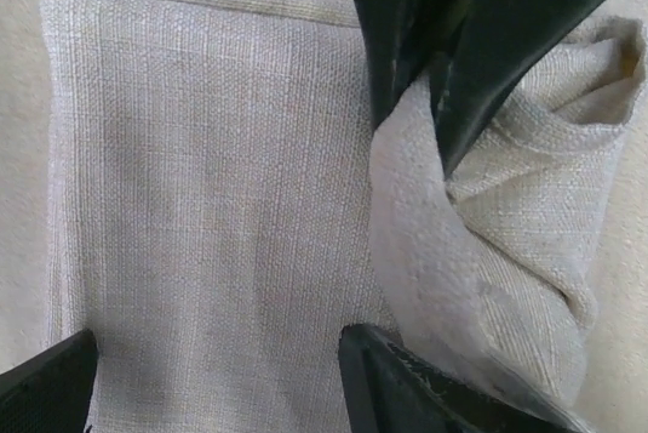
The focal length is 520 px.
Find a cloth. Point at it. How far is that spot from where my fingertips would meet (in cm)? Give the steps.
Where the fingertips would meet: pixel (227, 349), depth ≈ 14.8 cm
Cloth: pixel (210, 198), depth ≈ 14.2 cm
Forward = object depth - fingertip depth = 14.2 - 14.8 = -0.6 cm
Right of the fingertips ≈ -0.4 cm
Down from the fingertips ≈ -4.2 cm
Straight-line distance = √(forward² + right² + down²) = √((-0.6)² + (-0.4)² + (-4.2)²) = 4.3 cm
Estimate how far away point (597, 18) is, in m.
0.13
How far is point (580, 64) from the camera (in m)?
0.13
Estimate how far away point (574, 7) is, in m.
0.06
